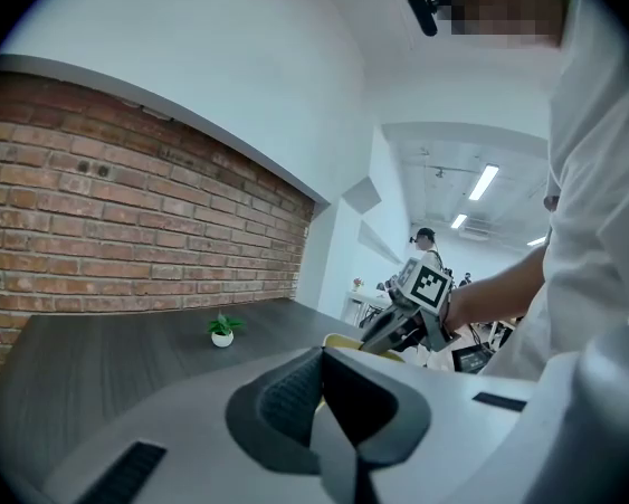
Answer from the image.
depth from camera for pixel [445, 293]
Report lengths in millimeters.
It's 220 millimeters away.
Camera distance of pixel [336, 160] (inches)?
41.2 inches.
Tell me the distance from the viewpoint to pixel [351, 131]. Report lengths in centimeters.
Around 106.2 centimeters.
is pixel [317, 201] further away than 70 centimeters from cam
Yes.
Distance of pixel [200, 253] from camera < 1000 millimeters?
Yes.
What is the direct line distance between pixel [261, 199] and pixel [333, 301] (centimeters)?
84.0 centimeters or so.
